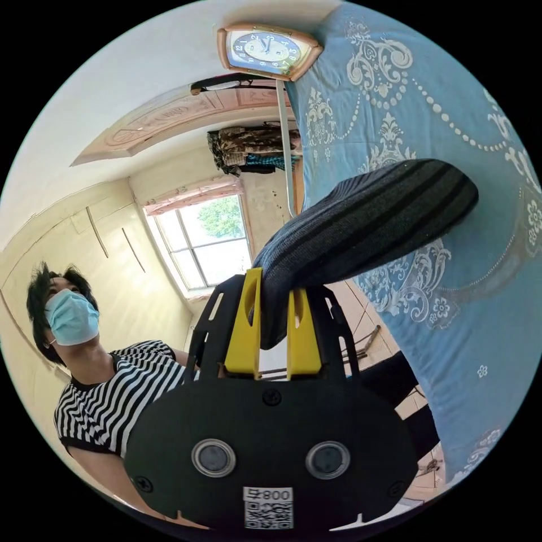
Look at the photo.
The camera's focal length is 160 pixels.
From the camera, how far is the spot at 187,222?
Looks like 2712 millimetres.
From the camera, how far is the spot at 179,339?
Looks like 3033 millimetres.
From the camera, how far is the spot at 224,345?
Looks like 66 millimetres.
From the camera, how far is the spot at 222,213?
Looks like 2668 millimetres.
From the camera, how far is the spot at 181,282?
Looks like 3463 millimetres.
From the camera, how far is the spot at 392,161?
Looks like 205 millimetres.
